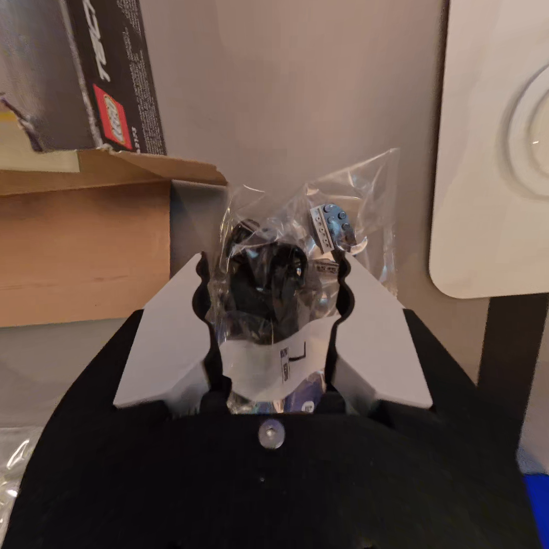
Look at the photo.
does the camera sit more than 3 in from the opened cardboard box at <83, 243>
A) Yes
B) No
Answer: A)
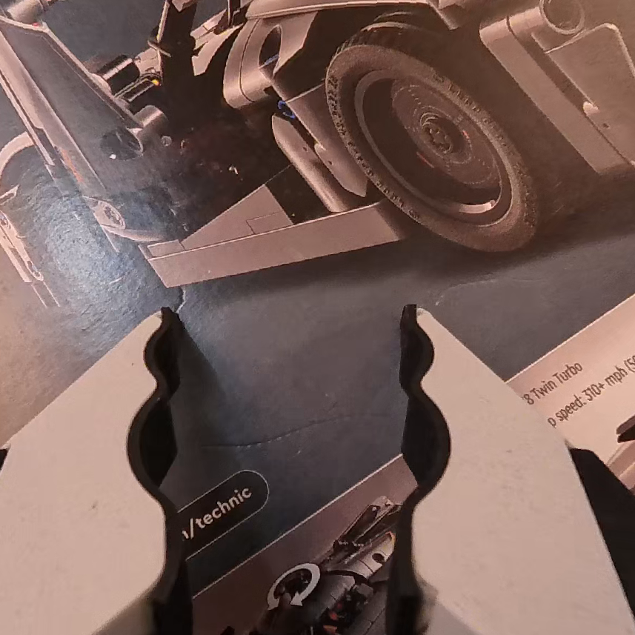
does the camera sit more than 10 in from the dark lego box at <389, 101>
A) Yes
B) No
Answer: B)
